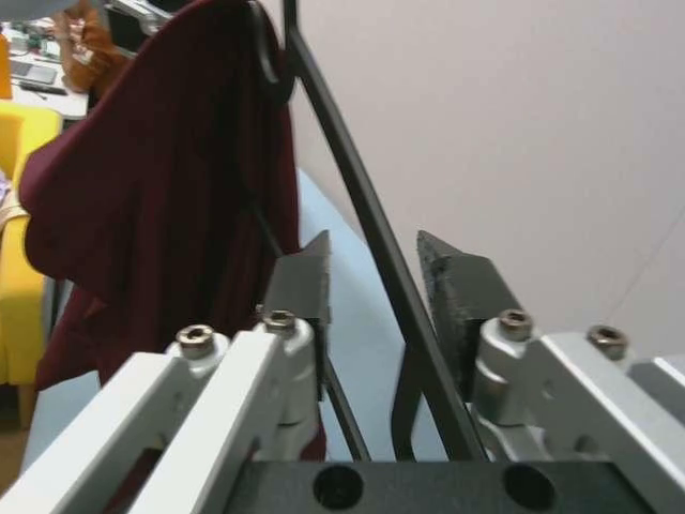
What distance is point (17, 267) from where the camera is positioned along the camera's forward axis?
973 mm

